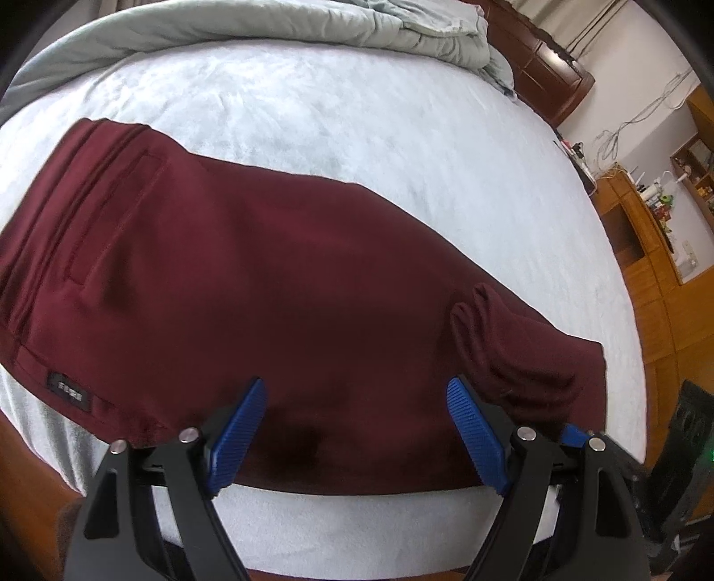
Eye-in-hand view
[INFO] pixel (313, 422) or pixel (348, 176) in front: pixel (313, 422)
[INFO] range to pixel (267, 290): 15.8 cm
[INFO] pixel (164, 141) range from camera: 15.9 cm
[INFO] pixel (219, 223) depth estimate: 15.7 cm
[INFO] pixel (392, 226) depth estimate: 21.7 cm
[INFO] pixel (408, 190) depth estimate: 28.9 cm
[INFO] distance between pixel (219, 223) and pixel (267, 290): 5.7 cm
